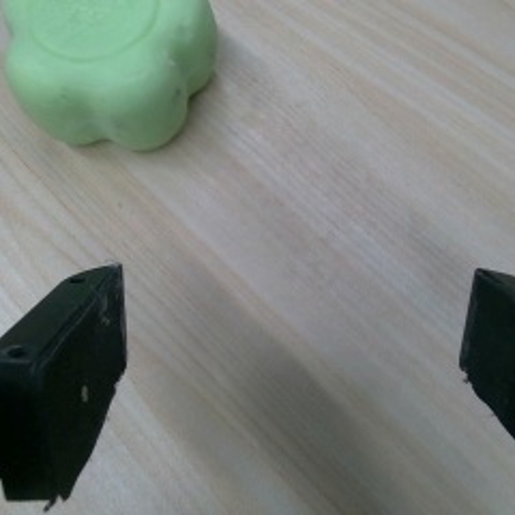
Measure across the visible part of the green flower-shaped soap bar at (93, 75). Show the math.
True size: about 6.0 cm
Edge pixels: (7, 75), (211, 75)
Apparent size = 211 - 7 = 204 px
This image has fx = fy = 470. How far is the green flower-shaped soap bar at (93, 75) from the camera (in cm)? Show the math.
Depth = focal length * true size / apparent size = 470 * 6.0 / 204 = 13.8 cm
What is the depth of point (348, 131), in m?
0.157
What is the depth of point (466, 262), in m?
0.144
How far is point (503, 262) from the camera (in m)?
0.144
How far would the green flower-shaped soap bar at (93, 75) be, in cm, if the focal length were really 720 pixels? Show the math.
Depth = focal length * true size / apparent size = 720 * 6.0 / 204 = 21.2 cm
